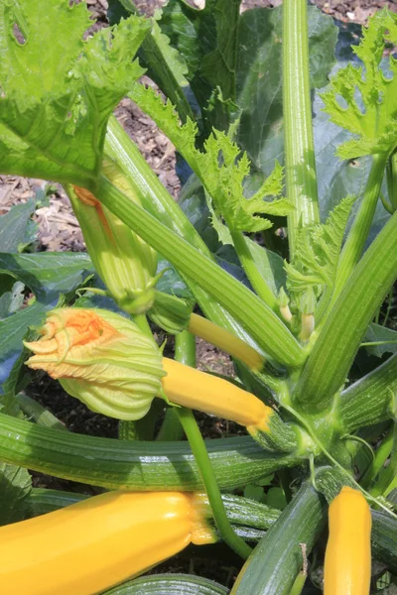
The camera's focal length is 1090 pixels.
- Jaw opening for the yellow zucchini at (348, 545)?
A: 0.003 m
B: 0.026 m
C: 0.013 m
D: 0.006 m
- B
